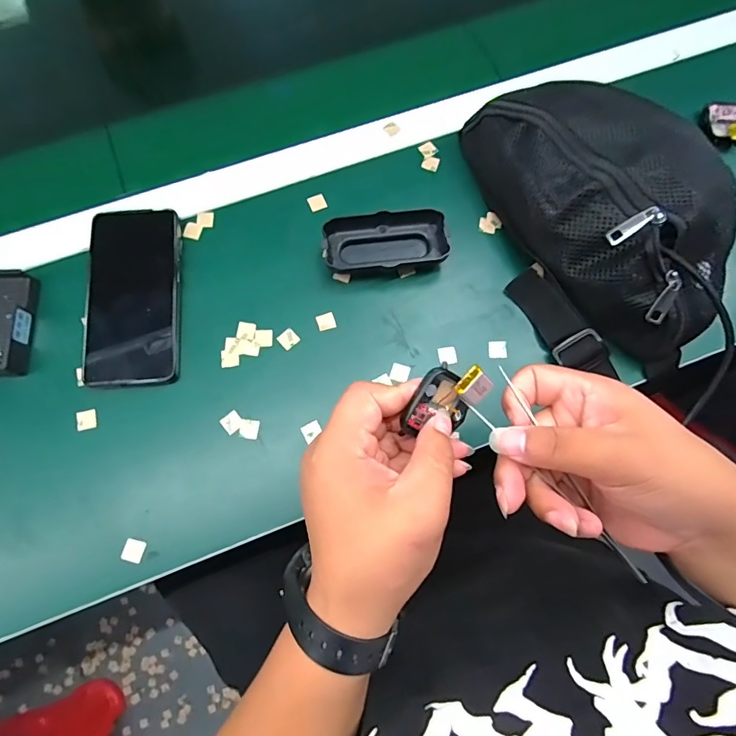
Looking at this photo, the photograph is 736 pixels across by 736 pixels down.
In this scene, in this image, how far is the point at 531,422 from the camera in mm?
255

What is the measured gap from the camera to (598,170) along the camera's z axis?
0.350 m

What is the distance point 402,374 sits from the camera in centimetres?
38.5

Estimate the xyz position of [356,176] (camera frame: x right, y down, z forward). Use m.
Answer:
(-0.011, -0.191, 0.440)

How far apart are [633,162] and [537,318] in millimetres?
137

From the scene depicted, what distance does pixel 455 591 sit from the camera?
332mm

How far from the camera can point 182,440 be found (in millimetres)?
364

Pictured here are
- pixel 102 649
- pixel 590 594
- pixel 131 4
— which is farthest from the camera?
pixel 102 649

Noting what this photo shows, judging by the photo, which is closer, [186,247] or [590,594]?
[590,594]

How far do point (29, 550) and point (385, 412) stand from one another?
1.034 feet

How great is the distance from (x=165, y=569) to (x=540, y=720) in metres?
0.274

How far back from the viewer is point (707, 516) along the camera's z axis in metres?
0.219

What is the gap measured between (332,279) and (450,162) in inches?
6.83

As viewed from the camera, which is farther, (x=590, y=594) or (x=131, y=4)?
(x=131, y=4)

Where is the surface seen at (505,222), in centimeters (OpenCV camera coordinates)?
(12.9, -13.7, 41.6)

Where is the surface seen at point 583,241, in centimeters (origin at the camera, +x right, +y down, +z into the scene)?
(17.4, -10.3, 36.0)

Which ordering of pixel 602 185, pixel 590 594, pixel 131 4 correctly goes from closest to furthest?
pixel 590 594 → pixel 602 185 → pixel 131 4

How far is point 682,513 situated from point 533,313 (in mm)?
215

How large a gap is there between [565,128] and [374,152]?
17.8 cm

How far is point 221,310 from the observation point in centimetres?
39.2

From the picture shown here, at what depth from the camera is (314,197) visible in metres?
0.427

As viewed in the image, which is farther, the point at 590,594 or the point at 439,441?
the point at 590,594

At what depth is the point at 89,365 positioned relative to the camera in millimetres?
369
